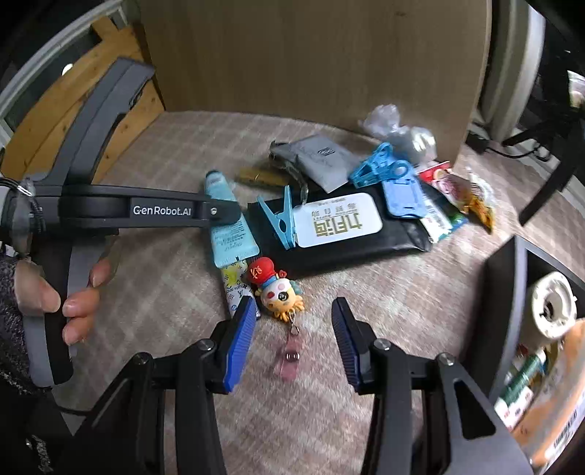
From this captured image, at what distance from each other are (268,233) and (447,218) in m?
0.16

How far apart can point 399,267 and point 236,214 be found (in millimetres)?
140

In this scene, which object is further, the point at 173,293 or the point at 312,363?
the point at 173,293

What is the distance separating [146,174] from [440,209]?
1.277ft

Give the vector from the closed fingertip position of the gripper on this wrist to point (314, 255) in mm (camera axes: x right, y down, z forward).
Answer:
(15, -27, 40)

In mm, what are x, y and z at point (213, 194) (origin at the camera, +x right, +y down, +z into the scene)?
(-76, -46, 203)

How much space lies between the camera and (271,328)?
0.16 metres

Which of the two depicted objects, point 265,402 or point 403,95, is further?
point 403,95

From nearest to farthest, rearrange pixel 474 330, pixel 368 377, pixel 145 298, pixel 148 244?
pixel 368 377 → pixel 474 330 → pixel 145 298 → pixel 148 244

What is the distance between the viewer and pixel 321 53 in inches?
6.94

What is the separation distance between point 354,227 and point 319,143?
0.10 meters

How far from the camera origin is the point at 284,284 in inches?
6.07

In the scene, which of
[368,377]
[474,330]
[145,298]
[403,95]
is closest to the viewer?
[368,377]

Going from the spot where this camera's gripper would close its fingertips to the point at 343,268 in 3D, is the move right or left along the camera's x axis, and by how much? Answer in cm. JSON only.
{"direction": "right", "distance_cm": 3.8}

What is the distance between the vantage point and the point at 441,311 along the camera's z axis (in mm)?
139

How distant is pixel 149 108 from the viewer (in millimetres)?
366

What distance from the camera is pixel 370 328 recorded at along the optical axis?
0.09 meters

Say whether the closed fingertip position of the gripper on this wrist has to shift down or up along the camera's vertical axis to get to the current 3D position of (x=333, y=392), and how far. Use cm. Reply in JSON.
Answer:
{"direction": "down", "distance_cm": 6.9}

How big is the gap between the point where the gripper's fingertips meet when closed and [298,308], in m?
0.03

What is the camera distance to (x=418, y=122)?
18.0cm

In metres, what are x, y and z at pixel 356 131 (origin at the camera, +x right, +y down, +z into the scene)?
(0.075, -0.130, 0.234)

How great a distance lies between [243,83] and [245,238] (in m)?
0.24

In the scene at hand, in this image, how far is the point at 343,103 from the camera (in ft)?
0.70

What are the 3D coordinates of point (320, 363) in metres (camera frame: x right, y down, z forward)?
(0.020, 0.086, 0.143)

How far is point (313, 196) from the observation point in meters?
0.19

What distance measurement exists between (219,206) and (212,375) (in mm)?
128
